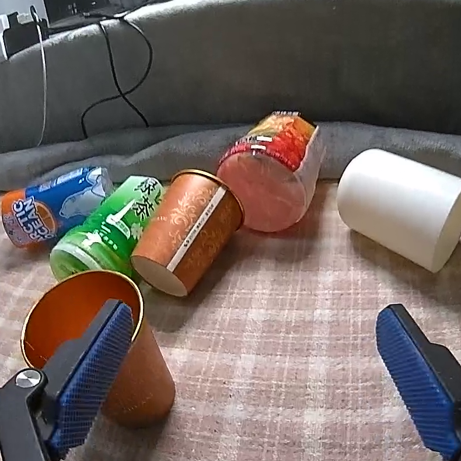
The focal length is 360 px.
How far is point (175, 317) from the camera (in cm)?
26.1
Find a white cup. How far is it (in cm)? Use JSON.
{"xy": [409, 206], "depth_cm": 23.4}
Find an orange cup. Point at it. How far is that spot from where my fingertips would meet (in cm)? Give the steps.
Where the fingertips would meet: at (254, 309), depth ≈ 12.9 cm
Orange cup: at (198, 214), depth ≈ 26.8 cm
Ahead = object depth - fingertip depth = 26.8 - 12.9 = 13.9 cm
Right of the fingertips ≈ -4.1 cm
Down from the fingertips ≈ -3.4 cm
Total distance = √(ahead² + right² + down²) = √(13.9² + (-4.1)² + (-3.4)²) = 14.9 cm
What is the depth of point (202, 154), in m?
0.39
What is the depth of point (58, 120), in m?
0.45
